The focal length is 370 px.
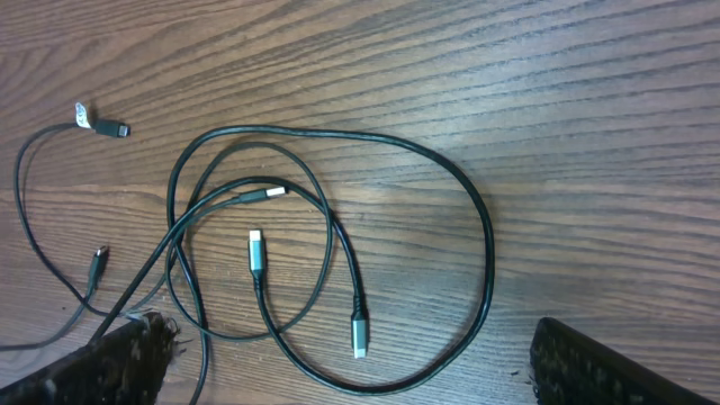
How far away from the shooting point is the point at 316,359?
0.261 m

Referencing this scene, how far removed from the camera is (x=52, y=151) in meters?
0.324

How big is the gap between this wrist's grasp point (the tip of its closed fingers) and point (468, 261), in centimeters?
14.1

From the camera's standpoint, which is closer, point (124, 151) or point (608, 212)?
point (608, 212)

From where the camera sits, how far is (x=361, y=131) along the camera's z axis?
0.230m

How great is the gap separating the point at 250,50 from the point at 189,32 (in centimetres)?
5.4

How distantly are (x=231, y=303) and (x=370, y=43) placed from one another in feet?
0.694

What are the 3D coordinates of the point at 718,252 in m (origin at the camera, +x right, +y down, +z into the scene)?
(0.178, 0.026, 0.179)

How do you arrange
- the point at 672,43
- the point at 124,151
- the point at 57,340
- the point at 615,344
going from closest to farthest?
the point at 672,43 < the point at 615,344 < the point at 124,151 < the point at 57,340

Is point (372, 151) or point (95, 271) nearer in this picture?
point (372, 151)

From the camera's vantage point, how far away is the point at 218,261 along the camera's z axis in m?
0.278

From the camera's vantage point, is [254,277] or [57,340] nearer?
[254,277]

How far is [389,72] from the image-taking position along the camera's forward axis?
0.720 feet

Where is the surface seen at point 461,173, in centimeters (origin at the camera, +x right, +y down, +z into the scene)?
(6.1, -1.6, 21.1)

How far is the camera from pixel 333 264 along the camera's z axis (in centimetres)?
24.7

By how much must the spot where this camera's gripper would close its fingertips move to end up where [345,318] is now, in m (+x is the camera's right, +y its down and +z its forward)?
(-0.007, 0.046, 0.155)

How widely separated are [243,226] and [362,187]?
97mm

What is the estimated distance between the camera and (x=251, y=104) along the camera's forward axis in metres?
0.252

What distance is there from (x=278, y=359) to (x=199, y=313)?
73 mm

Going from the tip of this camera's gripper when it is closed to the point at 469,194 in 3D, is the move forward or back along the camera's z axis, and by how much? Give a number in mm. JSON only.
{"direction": "forward", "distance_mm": 116}

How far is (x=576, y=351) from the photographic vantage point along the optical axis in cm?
7.6

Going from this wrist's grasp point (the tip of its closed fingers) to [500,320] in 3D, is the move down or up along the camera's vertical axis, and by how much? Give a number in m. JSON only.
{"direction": "down", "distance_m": 0.036}

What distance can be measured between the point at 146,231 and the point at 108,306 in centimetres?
9.0

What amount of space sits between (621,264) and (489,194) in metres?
0.077

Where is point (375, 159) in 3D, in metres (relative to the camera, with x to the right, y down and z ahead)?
(0.012, -0.026, 0.229)

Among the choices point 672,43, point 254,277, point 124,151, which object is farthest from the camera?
point 124,151

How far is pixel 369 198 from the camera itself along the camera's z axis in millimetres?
233
